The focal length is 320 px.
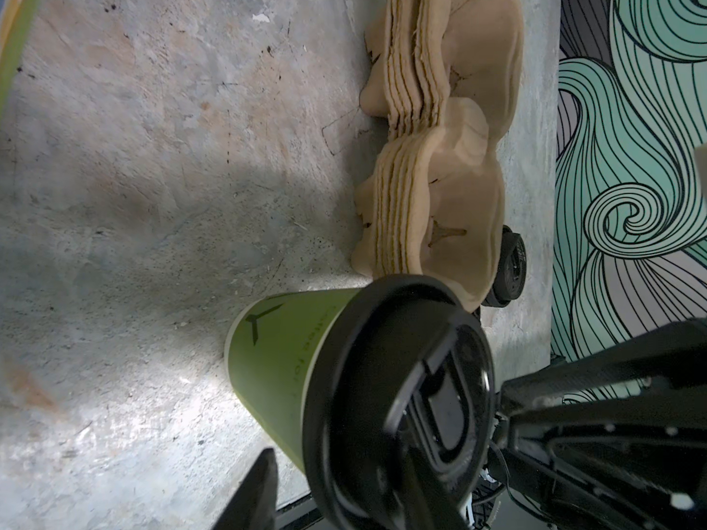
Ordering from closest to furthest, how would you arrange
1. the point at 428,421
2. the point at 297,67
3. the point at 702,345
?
the point at 428,421 → the point at 702,345 → the point at 297,67

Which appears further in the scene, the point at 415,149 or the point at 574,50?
the point at 574,50

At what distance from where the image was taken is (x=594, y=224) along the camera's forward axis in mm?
592

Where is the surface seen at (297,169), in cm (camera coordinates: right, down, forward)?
(-3.8, -5.8, 21.2)

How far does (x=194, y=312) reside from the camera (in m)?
0.167

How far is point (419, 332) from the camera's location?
97 mm

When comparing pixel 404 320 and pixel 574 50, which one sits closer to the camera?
pixel 404 320

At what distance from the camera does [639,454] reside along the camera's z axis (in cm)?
11.4

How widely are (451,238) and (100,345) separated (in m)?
0.227

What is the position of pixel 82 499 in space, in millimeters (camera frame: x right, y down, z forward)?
(-121, 98, 133)

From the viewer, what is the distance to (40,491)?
124 millimetres

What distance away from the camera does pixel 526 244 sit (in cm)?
48.3

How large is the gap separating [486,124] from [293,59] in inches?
5.21

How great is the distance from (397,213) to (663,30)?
0.645 meters

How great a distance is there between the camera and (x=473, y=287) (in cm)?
23.5

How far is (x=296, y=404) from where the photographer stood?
9.9cm

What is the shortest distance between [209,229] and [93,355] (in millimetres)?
77

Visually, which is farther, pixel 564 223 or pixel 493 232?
pixel 564 223

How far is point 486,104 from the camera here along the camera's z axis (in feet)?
0.815

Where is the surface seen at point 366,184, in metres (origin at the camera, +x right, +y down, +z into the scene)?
(0.008, -0.053, 0.236)

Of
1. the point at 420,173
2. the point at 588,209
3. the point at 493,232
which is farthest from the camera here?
the point at 588,209

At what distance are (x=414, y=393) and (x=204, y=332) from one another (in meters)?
0.127

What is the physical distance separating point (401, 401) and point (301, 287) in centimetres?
13.8
